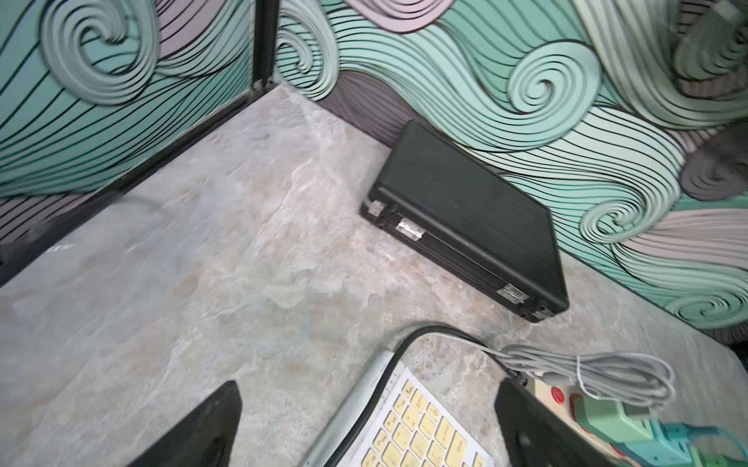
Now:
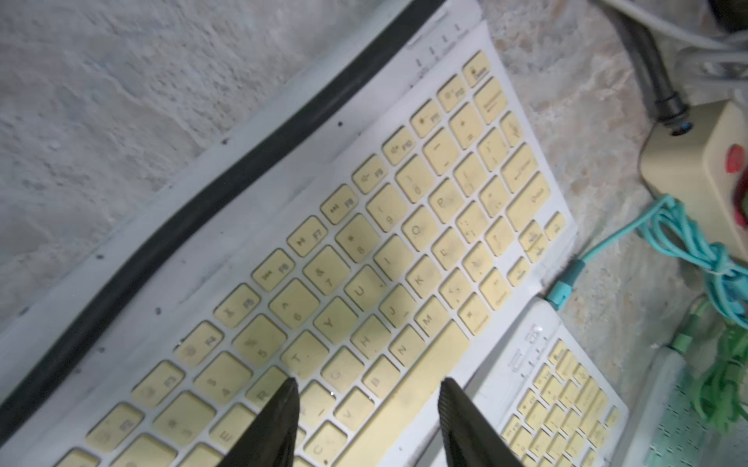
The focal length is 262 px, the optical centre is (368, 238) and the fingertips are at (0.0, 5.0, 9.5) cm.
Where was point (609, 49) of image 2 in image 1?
[470, 351]
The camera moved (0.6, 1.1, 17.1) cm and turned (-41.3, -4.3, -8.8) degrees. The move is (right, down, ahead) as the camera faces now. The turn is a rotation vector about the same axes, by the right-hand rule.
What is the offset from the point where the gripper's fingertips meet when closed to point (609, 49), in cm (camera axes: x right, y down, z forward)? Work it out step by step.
Same point in image 1: (470, 351)
Lens distortion: small
Without the rotation = (470, 351) rotated by (41.3, 4.3, 8.8) degrees = (484, 170)
Shift in x = 484 - 609 = -125 px
Pixels from centre = 484 - 368 = 116 px
Depth = (focal length * move right - pixels from centre * move ahead) / shift = (262 * 0.6 - 116 * 17.1) / (-125) = (157.2 - 1983.6) / (-125) = -1826.4 / (-125) = 14.6 cm
Right of the camera ≈ 13.4 cm
Down from the camera ≈ -9.9 cm
From the fingertips = (right, down, depth) - fingertips = (13.4, -9.9, 14.6) - (0.0, 5.0, 9.5) = (13.4, -14.9, 5.1) cm
If I closed now, would that point be between the fingertips? no
